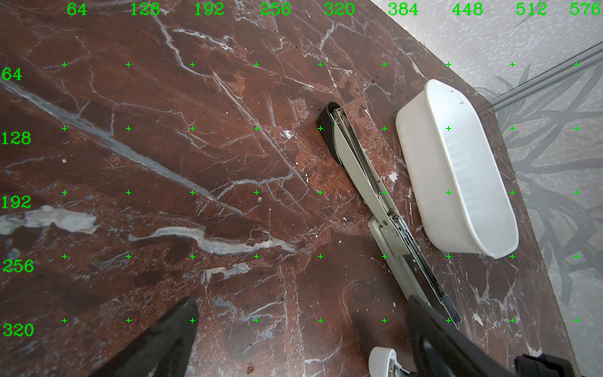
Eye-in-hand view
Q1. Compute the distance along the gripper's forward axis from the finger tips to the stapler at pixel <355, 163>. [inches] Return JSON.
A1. {"estimate_in": 7}

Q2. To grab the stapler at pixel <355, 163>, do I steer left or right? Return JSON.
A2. {"estimate": "right"}

